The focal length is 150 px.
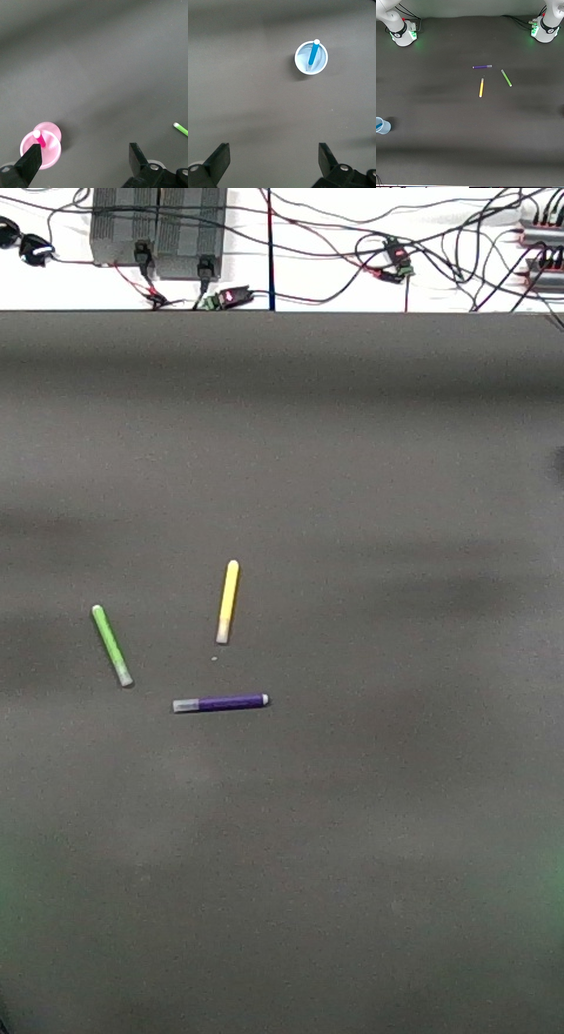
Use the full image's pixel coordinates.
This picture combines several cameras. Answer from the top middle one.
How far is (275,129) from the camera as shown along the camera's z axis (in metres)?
0.560

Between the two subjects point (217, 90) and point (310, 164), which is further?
point (310, 164)

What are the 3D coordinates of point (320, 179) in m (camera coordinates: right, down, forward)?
(0.022, 0.050, 0.087)

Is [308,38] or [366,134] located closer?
[308,38]

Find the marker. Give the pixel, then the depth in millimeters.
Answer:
(313, 52), 423 millimeters

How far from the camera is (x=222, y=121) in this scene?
55.9 centimetres

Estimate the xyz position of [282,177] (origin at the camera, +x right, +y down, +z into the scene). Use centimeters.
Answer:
(0.2, 33.3, 59.6)

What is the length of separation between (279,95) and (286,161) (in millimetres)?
263

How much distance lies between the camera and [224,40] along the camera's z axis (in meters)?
0.508

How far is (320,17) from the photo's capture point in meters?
0.488

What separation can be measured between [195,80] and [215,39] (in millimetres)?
162

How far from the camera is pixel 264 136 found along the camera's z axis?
22.29 inches

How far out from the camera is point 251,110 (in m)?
0.549

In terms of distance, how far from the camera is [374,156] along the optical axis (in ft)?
1.867

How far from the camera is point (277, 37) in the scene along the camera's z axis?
50.2 cm

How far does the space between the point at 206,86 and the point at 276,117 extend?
27.4cm

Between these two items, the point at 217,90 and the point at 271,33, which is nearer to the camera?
the point at 271,33

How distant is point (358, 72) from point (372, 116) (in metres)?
0.168
